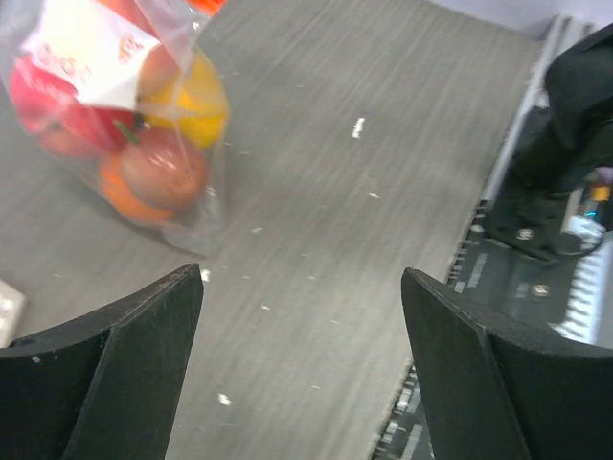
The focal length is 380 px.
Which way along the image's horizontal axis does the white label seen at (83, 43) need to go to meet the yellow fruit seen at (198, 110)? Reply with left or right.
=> right
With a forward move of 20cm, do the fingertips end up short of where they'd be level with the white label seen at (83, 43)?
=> no
